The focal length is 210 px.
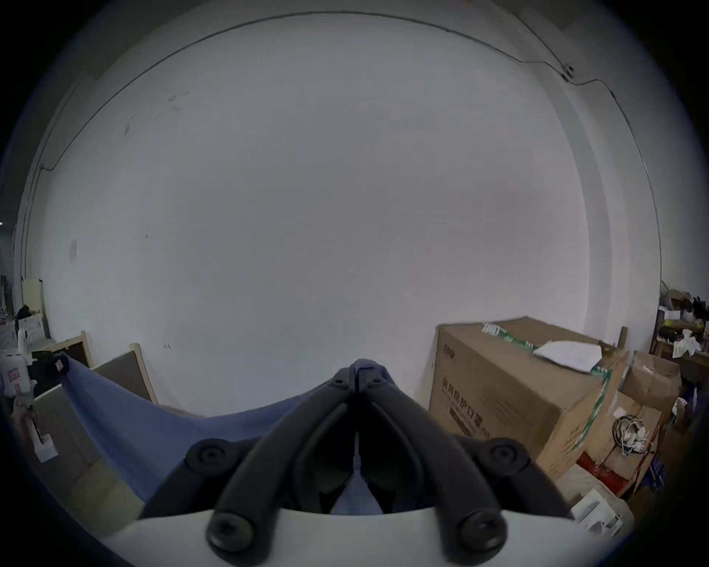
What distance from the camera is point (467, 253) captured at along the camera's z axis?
0.795m

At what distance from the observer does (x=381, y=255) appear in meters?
0.766

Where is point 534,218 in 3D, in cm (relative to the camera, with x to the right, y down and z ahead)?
(96.1, -35.0, 80.8)

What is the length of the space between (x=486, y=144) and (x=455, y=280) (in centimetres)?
72.0

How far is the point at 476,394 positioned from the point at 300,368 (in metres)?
0.643

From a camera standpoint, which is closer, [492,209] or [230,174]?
[230,174]

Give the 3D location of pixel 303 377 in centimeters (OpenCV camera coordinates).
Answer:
(-20.8, 38.1, 78.1)

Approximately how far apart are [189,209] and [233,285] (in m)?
0.402

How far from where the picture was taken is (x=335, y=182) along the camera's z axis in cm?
72.4

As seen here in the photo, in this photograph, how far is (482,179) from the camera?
766mm

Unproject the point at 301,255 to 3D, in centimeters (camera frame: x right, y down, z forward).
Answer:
(-19.2, -10.3, 74.1)

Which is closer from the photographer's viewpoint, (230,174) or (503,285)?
(230,174)

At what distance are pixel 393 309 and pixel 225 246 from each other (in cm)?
69.9

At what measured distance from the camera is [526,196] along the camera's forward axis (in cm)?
79.3

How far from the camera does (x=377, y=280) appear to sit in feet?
2.541

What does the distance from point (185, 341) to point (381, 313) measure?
2.881 feet

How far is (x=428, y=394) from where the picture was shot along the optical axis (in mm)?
841

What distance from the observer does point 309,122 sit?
68.6 centimetres

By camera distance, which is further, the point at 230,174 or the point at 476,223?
the point at 476,223

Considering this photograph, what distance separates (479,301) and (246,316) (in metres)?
0.982

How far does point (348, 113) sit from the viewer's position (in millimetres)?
694
